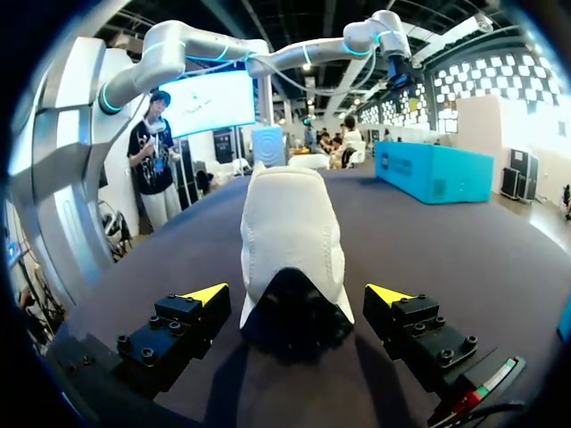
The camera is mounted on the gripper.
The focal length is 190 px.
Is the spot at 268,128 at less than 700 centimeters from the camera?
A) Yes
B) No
A
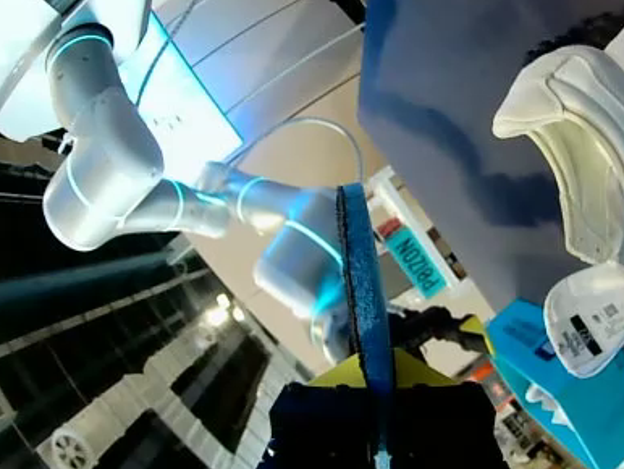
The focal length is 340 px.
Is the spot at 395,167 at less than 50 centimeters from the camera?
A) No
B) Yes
A
